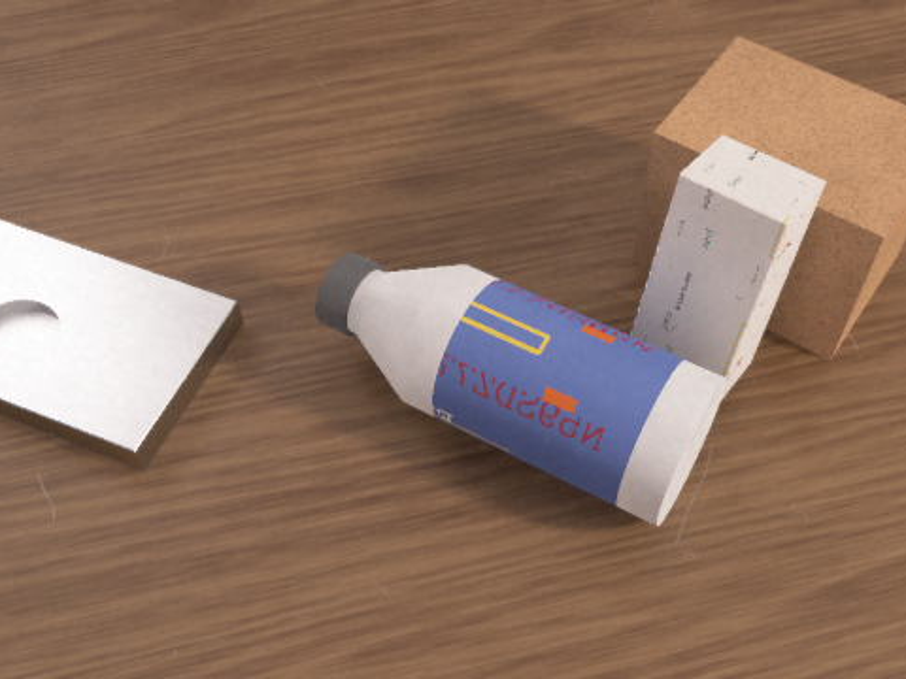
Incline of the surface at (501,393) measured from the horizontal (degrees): 51
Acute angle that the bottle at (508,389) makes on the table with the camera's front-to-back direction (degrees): 58
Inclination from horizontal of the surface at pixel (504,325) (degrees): 4
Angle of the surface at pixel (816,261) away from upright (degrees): 0
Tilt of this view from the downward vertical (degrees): 36
